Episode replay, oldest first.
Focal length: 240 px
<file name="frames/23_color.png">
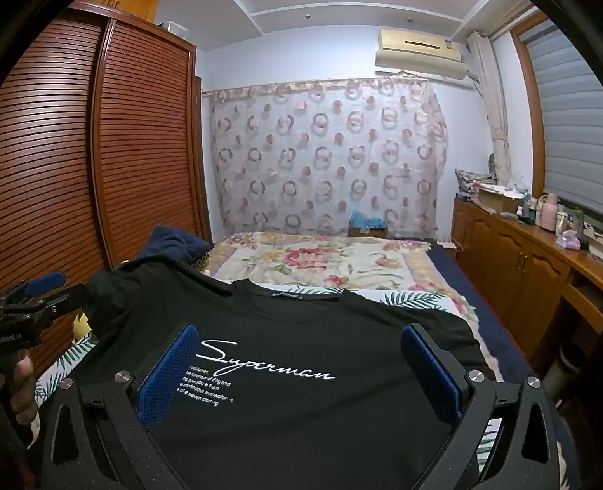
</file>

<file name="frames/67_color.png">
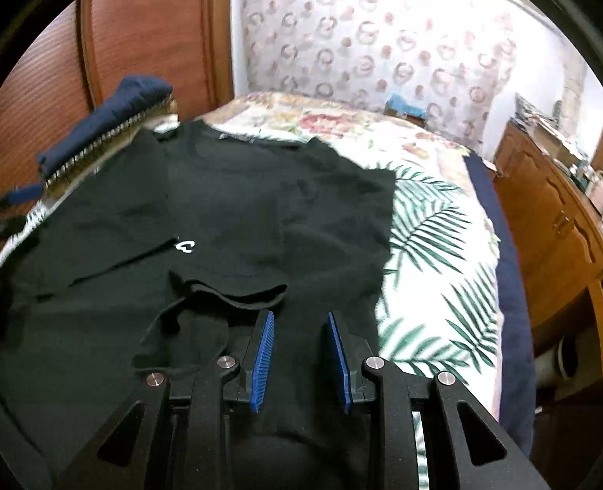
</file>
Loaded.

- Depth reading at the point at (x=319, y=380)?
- Somewhere near 10.1 centimetres.
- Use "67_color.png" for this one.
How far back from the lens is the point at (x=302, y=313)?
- Depth: 12.5 centimetres.
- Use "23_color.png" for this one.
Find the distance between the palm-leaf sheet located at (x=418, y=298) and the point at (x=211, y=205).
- It's about 229.3 centimetres.
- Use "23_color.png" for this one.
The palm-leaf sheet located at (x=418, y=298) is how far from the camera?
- Roughly 42.2 centimetres from the viewpoint.
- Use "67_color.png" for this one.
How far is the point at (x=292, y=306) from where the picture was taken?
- Estimated at 12.7 centimetres.
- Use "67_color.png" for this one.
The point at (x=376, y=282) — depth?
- That's 14.1 centimetres.
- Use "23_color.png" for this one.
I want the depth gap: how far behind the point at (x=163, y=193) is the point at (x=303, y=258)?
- Close to 24.7 centimetres.
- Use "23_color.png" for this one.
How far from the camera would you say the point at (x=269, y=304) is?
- Depth: 42.9 centimetres.
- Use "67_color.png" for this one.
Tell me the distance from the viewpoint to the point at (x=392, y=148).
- Looks like 88.7 centimetres.
